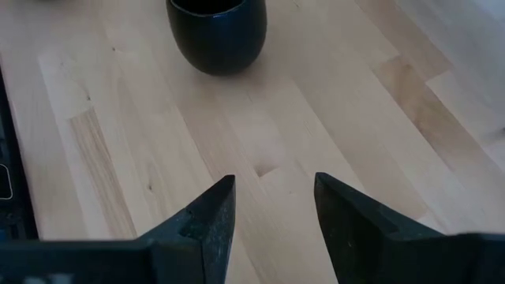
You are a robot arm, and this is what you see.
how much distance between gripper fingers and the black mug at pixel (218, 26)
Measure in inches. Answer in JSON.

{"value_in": 7.5}

